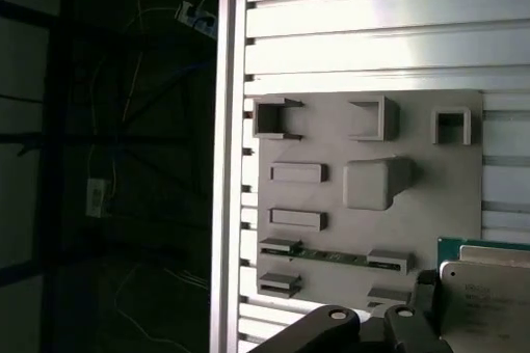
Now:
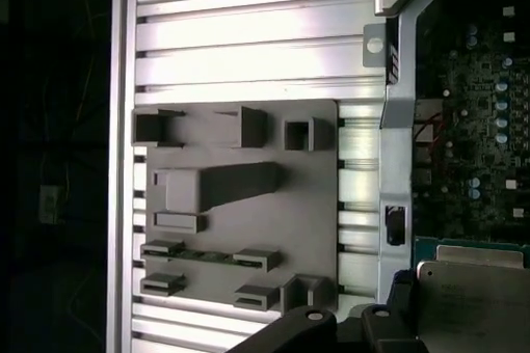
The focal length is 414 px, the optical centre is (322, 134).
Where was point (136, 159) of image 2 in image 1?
[244, 152]
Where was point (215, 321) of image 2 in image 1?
hidden
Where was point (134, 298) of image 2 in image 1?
[240, 298]
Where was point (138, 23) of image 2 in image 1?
[248, 8]
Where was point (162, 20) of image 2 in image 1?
[274, 5]
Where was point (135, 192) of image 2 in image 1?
[243, 187]
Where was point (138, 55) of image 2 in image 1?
[247, 42]
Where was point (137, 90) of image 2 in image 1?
[246, 79]
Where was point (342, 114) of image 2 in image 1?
[488, 106]
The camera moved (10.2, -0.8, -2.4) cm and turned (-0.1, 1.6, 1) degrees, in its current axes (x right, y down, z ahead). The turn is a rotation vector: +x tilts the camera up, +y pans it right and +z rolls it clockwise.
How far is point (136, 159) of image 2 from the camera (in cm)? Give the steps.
Same point in image 1: (244, 152)
Lens distortion: small
With the camera's turn undone = (244, 152) rotated by (0.1, -1.6, -1) degrees = (232, 153)
Shift in x = 232 - 136 = 96 px
Pixels from centre = 232 - 322 = -90 px
Depth = (focal length * move right - pixels from centre * move ahead) / shift = (414 * 10.2 - (-90) * (-2.4)) / 96 = (4222.8 - 216) / 96 = 4006.8 / 96 = 41.7 cm
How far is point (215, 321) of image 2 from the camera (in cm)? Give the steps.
Same point in image 1: hidden, so can't triangulate
Estimated depth ≈ 37.4 cm
